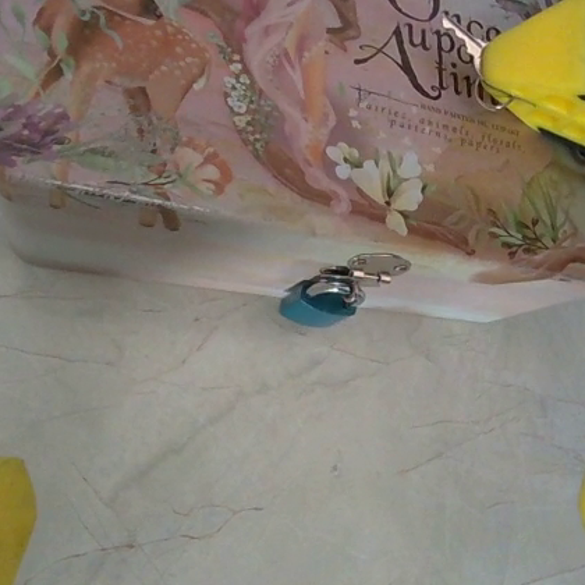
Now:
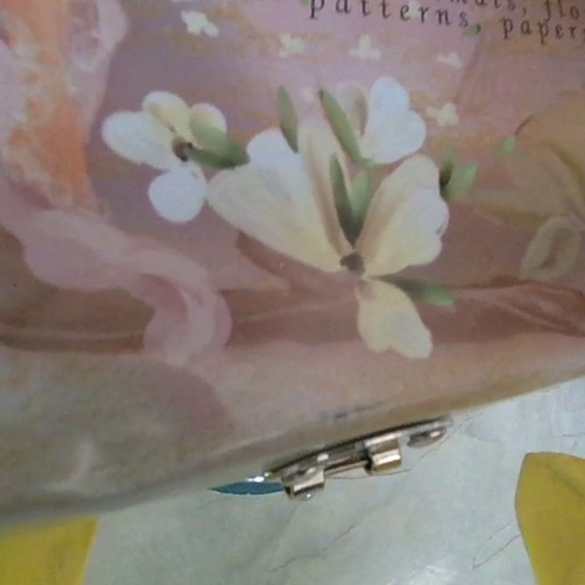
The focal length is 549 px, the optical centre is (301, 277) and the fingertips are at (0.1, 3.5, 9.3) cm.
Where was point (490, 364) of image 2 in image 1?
[424, 245]
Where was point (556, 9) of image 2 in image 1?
[486, 138]
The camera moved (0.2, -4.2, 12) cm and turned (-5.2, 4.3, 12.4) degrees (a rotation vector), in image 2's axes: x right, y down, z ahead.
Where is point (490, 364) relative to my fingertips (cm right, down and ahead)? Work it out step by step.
Same point in image 1: (424, 245)
Lens distortion: small
Corrected for the turn = (424, 245) rotated by (5.2, -4.3, -12.4) degrees = (368, 174)
Disparity in y = 174 − 364 = -190 px
Pixels from centre = 174 − 277 = -103 px
Depth = (focal length × move down − pixels from centre × move ahead) ÷ disparity = (549 × (-4.2) − (-103) × 12) ÷ (-190) = (-2305.8 − (-1236)) ÷ (-190) = -1069.8 ÷ (-190) = 5.6 cm
Right of the camera = (x − centre x) × depth ÷ focal length = (490 − 301) × 5.6 ÷ 549 = 1.9 cm
Down from the camera = (y − centre y) × depth ÷ focal length = (364 − 277) × 5.6 ÷ 549 = 0.9 cm
Offset = (right, down, depth) − fingertips = (1.9, 0.9, 5.6) − (0.1, 3.5, 9.3) = (1.8, -2.6, -3.7) cm
Between the fingers? no
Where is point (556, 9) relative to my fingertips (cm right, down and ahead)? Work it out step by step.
Same point in image 1: (486, 138)
Lens distortion: small
Corrected for the turn = (486, 138) rotated by (5.2, -4.3, -12.4) degrees = (407, 54)
Disparity in x = 407 − 556 = -149 px
Pixels from centre = 407 − 301 = 106 px
Depth = (focal length × move right − pixels from centre × move ahead) ÷ disparity = (549 × 0.2 − 106 × 12) ÷ (-149) = (109.8 − 1272) ÷ (-149) = -1162.2 ÷ (-149) = 7.8 cm
Right of the camera = (x − centre x) × depth ÷ focal length = (556 − 301) × 7.8 ÷ 549 = 3.6 cm
Down from the camera = (y − centre y) × depth ÷ focal length = (9 − 277) × 7.8 ÷ 549 = -3.8 cm
Offset = (right, down, depth) − fingertips = (3.6, -3.8, 7.8) − (0.1, 3.5, 9.3) = (3.5, -7.3, -1.5) cm
Between the fingers? no
